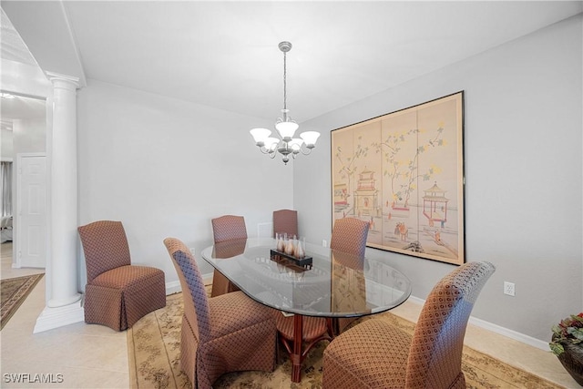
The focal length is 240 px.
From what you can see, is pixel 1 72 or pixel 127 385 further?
pixel 1 72

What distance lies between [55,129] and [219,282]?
7.54 ft

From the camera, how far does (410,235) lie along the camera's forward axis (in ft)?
9.45

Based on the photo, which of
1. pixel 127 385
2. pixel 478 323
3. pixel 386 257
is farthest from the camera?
pixel 386 257

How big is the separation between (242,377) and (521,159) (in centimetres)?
287

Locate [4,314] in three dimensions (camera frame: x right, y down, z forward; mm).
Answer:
(-3052, 1277, 2576)

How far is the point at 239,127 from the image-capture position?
4.04 m

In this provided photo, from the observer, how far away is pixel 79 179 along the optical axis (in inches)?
109

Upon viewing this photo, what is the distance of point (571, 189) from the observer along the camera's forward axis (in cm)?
188

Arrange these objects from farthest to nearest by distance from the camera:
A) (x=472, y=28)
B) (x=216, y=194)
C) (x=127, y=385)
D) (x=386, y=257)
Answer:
(x=216, y=194)
(x=386, y=257)
(x=472, y=28)
(x=127, y=385)

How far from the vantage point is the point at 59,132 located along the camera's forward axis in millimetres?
2469

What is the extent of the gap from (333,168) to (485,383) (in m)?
2.90

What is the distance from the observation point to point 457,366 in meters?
1.24

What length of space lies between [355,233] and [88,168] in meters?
3.14

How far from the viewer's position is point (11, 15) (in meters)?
1.58

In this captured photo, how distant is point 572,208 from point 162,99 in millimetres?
4413

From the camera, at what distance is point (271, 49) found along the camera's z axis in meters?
2.24

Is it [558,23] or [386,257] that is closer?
[558,23]

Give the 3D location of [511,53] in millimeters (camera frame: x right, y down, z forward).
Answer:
(1966, -1262, 2168)

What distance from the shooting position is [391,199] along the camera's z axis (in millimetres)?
3078

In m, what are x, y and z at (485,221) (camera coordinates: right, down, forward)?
(1.85, 0.26, 2.32)

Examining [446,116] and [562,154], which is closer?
[562,154]

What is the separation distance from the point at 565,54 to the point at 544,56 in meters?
0.12
